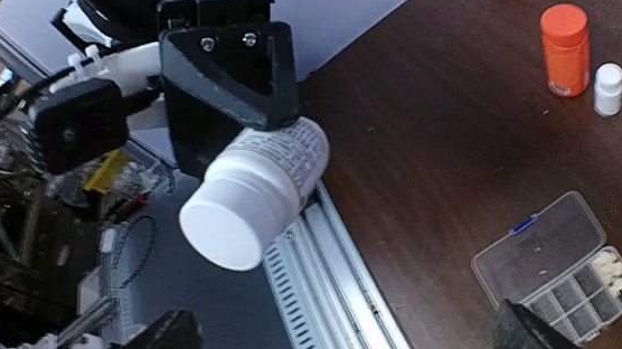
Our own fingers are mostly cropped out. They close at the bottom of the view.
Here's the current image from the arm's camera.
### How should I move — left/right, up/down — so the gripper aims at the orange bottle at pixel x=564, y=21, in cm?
The lateral and vertical move bringing the gripper in line with the orange bottle at pixel x=564, y=21 is 23.7 cm to the right and 5.4 cm up.

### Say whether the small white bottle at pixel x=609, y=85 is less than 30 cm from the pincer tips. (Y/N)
N

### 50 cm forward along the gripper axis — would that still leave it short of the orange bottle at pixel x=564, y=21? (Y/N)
N

